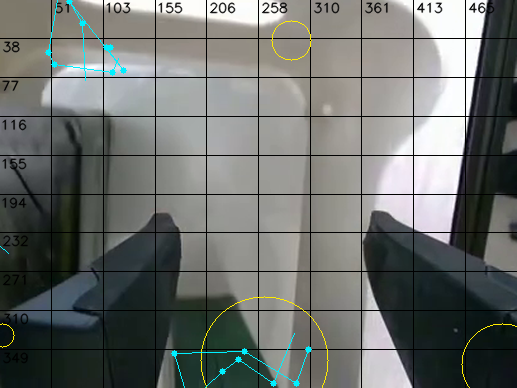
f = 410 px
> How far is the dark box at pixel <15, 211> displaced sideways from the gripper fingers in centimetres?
left: 5.4
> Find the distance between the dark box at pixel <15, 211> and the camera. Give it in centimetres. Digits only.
8.3
